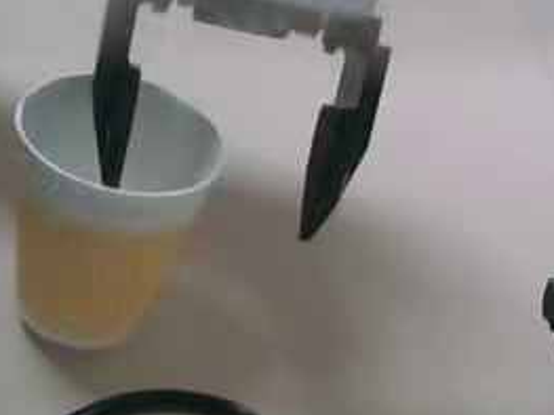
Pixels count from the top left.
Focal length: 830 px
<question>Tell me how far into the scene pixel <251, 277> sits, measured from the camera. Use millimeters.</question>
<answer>Roughly 367 millimeters from the viewpoint.</answer>
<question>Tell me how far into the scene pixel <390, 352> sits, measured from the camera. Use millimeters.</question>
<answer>Roughly 370 millimeters from the viewpoint.</answer>
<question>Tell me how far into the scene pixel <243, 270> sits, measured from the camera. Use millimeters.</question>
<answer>Roughly 367 millimeters from the viewpoint.</answer>
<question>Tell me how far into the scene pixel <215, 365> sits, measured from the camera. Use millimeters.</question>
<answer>Roughly 336 millimeters from the viewpoint.</answer>
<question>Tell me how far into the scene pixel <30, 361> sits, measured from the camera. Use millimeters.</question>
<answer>Roughly 311 millimeters from the viewpoint.</answer>
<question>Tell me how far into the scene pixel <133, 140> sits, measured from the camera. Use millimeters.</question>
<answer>Roughly 310 millimeters from the viewpoint.</answer>
